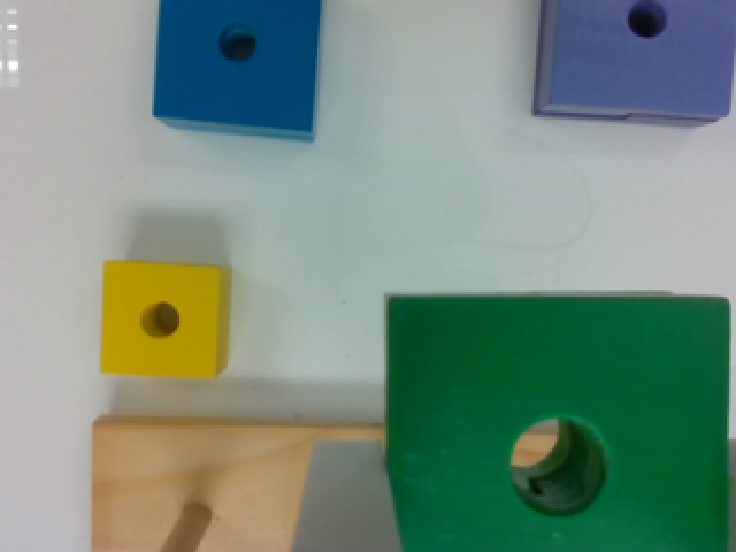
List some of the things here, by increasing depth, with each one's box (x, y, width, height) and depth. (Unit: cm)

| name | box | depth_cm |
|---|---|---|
| blue block | [154, 0, 168, 140] | 30.0 |
| blue block | [534, 0, 202, 124] | 30.5 |
| wooden peg board | [92, 416, 292, 136] | 32.1 |
| yellow block | [101, 262, 129, 115] | 32.3 |

